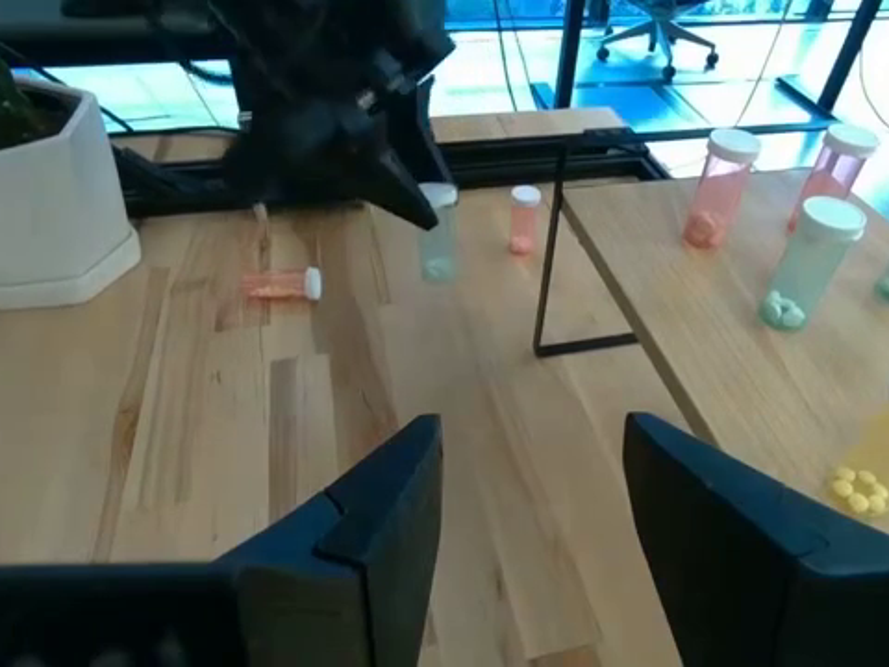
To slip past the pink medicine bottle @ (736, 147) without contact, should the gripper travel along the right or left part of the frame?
Left.

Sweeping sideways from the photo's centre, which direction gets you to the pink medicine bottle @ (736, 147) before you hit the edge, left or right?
Right.

